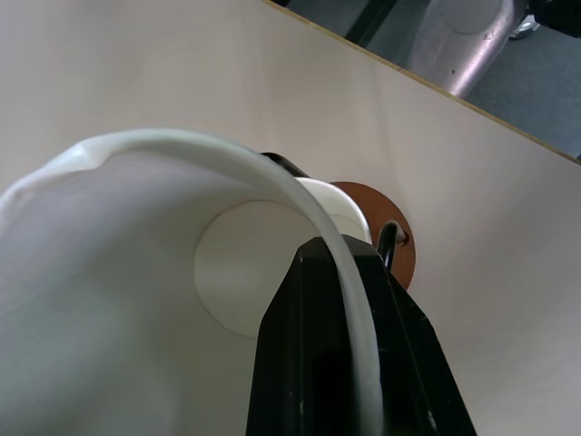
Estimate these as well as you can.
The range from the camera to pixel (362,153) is 27.1 cm.
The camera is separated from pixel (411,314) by 6.2 cm.
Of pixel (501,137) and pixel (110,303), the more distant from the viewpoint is pixel (501,137).
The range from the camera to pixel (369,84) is 27.2 cm.
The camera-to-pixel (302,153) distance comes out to 28.5 cm.
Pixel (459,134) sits 25.2 cm from the camera.
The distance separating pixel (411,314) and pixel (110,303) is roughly 8.1 cm.
